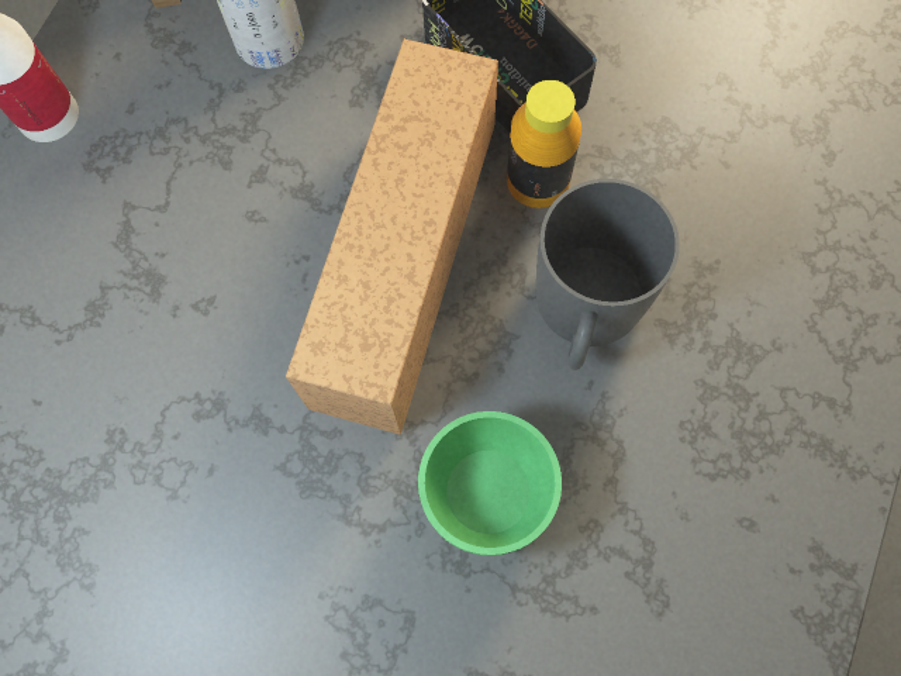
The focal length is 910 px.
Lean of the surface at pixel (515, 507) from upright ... 89°
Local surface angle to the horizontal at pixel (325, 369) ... 0°
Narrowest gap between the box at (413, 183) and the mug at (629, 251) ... 5.6 cm
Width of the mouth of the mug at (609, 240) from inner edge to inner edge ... 7.8 cm
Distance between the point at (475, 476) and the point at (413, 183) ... 19.0 cm
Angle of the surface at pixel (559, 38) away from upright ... 0°
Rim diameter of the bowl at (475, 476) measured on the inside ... 7.8 cm
